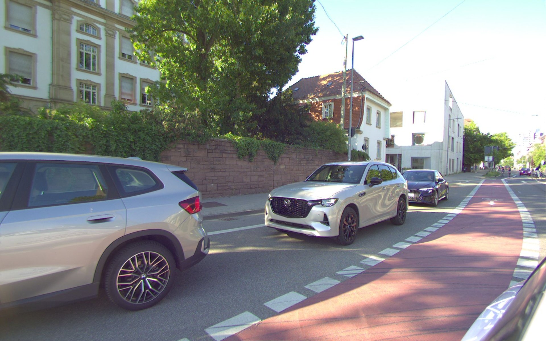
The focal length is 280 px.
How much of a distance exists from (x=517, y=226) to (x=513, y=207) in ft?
13.9

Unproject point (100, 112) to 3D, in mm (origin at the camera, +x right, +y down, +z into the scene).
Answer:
(-6246, -1957, 10421)

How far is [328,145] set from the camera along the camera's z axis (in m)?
19.6

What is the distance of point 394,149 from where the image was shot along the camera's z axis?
45.3 m

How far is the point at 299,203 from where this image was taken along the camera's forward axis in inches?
221

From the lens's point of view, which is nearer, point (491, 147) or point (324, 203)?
point (324, 203)

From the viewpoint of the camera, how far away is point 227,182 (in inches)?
483

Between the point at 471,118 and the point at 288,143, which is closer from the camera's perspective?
the point at 288,143

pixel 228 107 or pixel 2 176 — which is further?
pixel 228 107

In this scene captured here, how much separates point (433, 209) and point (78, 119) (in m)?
12.1

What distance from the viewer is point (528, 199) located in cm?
1293

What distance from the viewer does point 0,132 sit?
24.9 ft

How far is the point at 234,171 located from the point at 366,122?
735 inches

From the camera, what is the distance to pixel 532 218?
8.35 meters

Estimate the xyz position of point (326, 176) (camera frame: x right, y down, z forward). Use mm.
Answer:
(1407, 220, 6895)

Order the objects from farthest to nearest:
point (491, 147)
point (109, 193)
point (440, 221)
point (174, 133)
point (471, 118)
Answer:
1. point (471, 118)
2. point (491, 147)
3. point (174, 133)
4. point (440, 221)
5. point (109, 193)

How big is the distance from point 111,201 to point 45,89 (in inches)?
1162

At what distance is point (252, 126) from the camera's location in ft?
53.2

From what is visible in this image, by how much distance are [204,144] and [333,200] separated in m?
7.26

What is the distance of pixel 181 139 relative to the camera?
10.6m

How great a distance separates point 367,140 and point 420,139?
2431 cm

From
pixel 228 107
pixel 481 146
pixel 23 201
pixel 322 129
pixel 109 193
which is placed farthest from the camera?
pixel 481 146

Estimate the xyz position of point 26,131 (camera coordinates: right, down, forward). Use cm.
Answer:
(-667, -94, 777)
